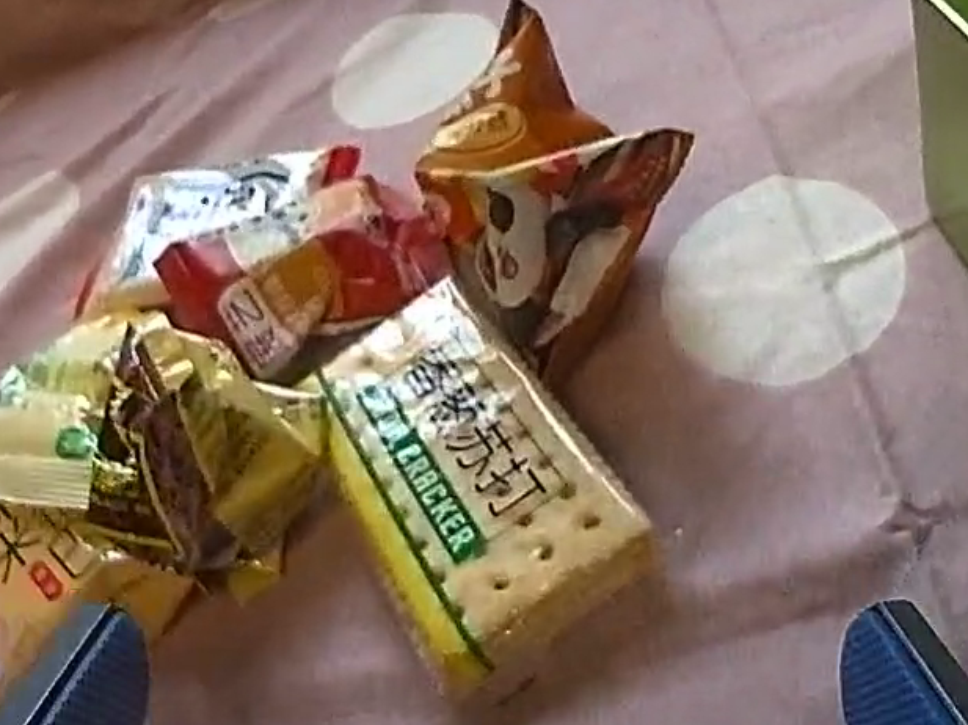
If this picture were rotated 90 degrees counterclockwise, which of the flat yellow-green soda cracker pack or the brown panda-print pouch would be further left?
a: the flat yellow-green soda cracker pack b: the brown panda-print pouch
b
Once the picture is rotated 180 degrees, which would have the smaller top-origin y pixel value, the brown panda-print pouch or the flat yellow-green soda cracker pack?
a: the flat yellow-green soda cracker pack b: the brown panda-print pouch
a
